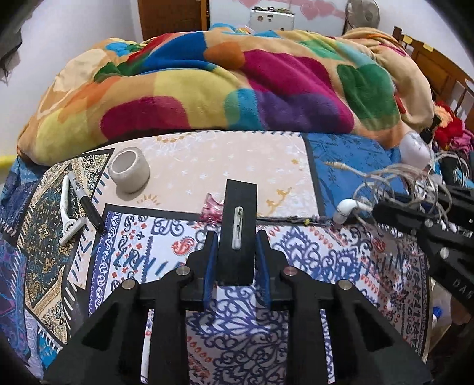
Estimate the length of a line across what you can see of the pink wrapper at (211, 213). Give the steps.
Physical span: about 1.9 cm
Edges: (209, 223), (215, 199)
Apparent span = sqrt((215 - 209)^2 + (223 - 199)^2) = 25 px
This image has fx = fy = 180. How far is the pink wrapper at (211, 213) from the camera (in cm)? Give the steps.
Distance from the camera = focal length * physical span / apparent span = 180 * 1.9 / 25 = 13.7 cm
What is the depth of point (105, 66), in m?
0.256
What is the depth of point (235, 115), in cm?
22.1
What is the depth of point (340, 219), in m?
0.124
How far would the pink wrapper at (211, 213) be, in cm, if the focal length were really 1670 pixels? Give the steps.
Distance from the camera = focal length * physical span / apparent span = 1670 * 1.9 / 25 = 126.9 cm
